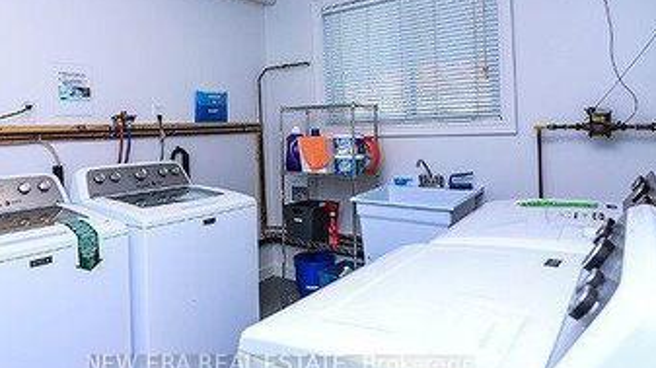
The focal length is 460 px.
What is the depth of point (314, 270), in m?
3.015
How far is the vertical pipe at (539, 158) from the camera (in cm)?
246.2
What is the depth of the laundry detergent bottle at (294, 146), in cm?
317.8
